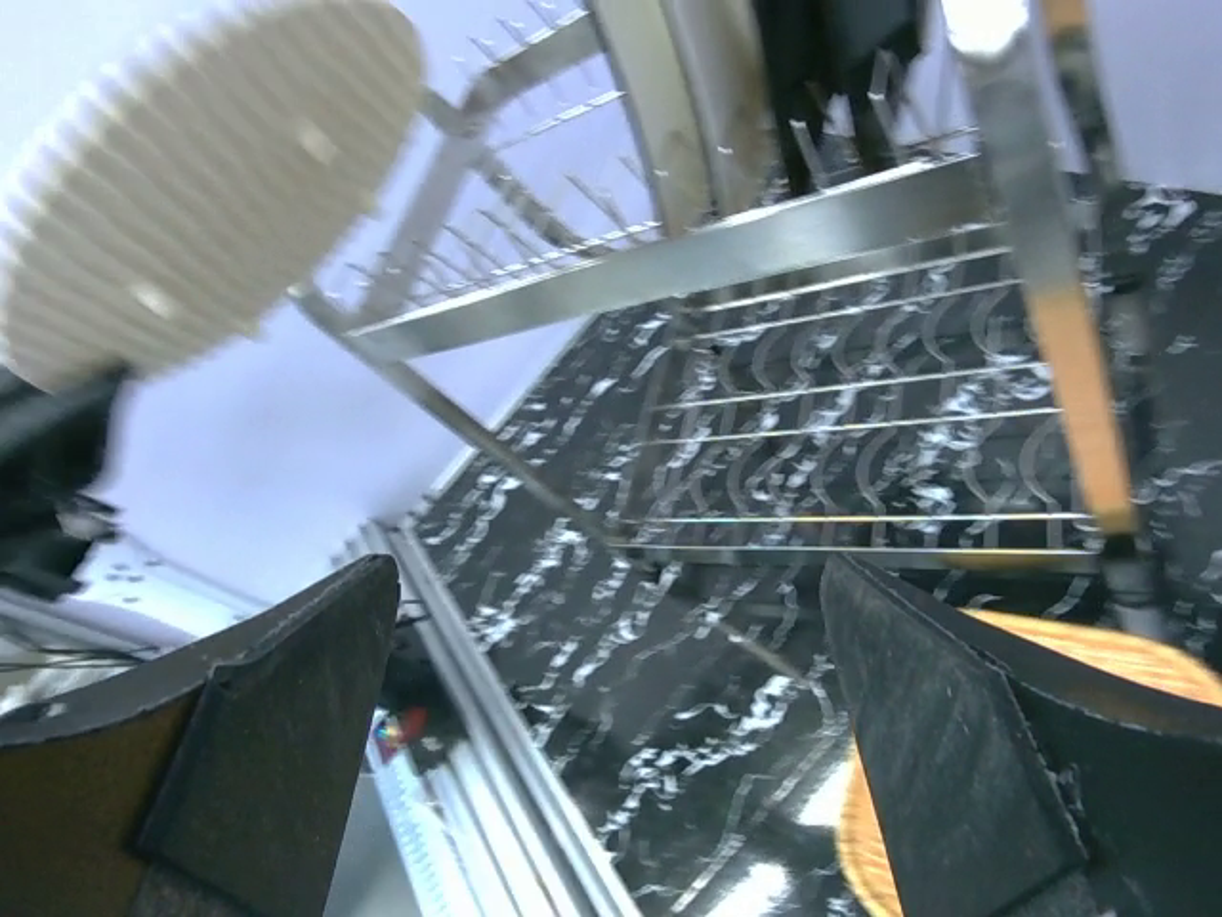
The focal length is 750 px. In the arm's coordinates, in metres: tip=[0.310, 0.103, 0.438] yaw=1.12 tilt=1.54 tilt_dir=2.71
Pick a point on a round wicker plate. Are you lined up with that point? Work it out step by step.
Round wicker plate: at (1152, 663)
Where the gripper would land if it went straight down: (1012, 874)
Offset right in the picture ~ 0.108 m
Offset up in the picture ~ 0.089 m
Picture right, in the arm's axes = (cos(yaw), sin(yaw)) = (cos(1.12), sin(1.12)) = (0.436, 0.900)
Picture up, in the arm's axes = (-sin(yaw), cos(yaw)) = (-0.900, 0.436)
Move = offset right * picture right + offset up * picture up = 0.108 * (0.436, 0.900) + 0.089 * (-0.900, 0.436) = (-0.033, 0.136) m
New position = tip + move = (0.310, 0.103) + (-0.033, 0.136) = (0.277, 0.239) m
Distance to move = sqrt((-0.033)**2 + 0.136**2) = 0.140 m
Lined up (within 0.02 m)? 0.140 >= 0.02, so no
